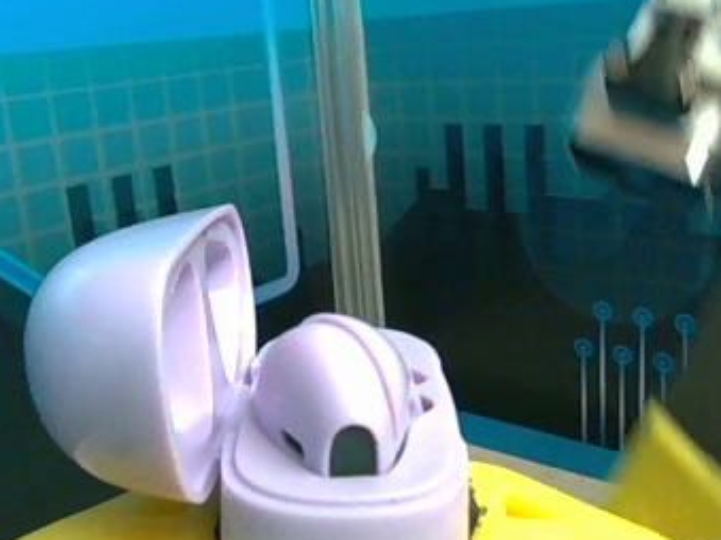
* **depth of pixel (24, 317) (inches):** 24.8
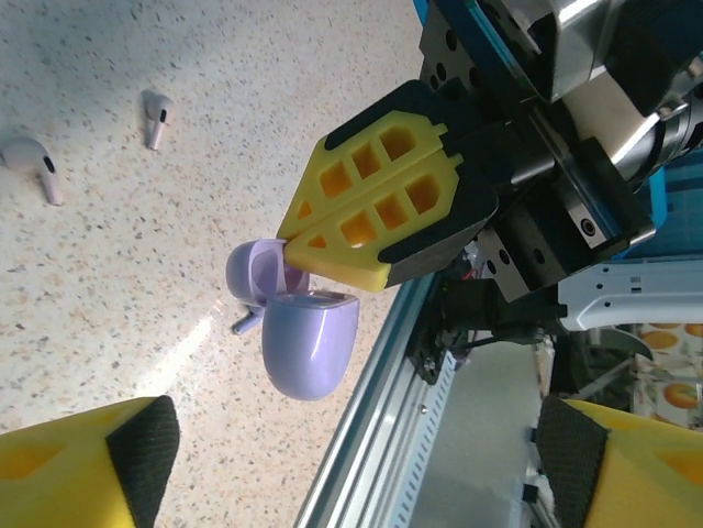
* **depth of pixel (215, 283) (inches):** 11.0
